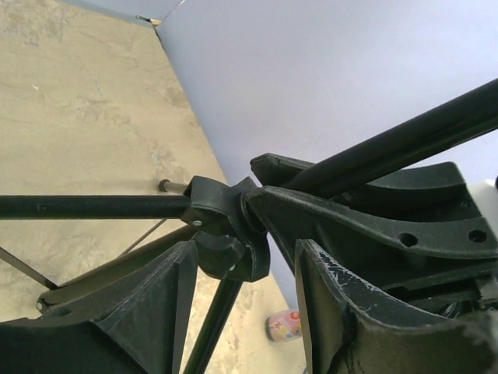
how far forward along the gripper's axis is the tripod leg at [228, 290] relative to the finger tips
Around 0.006 m
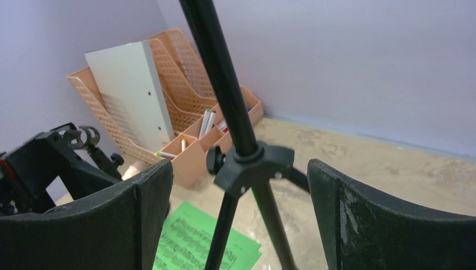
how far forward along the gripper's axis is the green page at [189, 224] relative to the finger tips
Around 0.086 m
